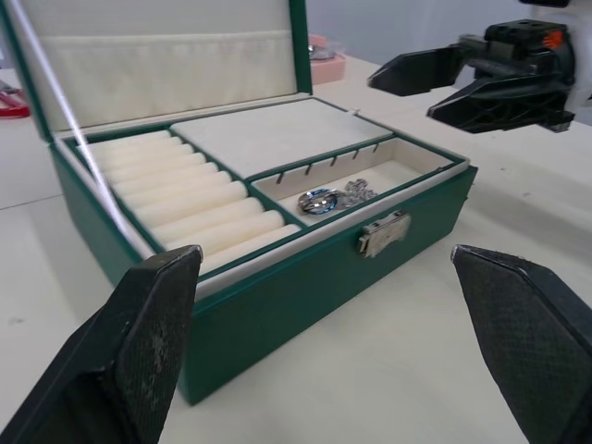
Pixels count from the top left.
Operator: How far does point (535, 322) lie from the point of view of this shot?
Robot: 6.8 cm
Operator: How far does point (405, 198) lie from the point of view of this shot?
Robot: 20.4 cm
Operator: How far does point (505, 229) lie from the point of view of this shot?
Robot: 29.4 cm
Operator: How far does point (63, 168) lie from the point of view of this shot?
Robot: 20.5 cm
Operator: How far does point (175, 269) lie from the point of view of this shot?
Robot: 8.2 cm
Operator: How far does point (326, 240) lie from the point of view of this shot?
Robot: 16.6 cm
